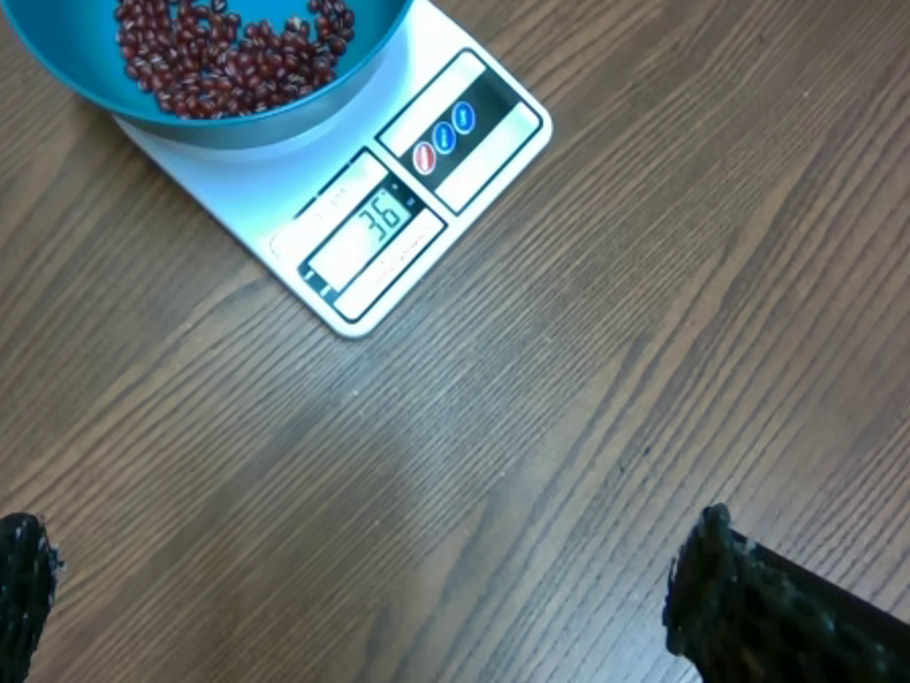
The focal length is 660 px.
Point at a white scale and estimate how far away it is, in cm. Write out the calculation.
Location: (351, 199)
Opposite edges: (236, 235), (444, 17)
Apparent size = √((444 - 236)² + (235 - 17)²) = 301 px
Physical size ≈ 15.0 cm
Distance from the camera = focal length × physical size / apparent size = 660 × 15.0 / 301 = 32.9 cm
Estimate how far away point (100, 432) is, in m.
0.31
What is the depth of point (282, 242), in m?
0.31
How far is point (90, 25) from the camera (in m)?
0.29
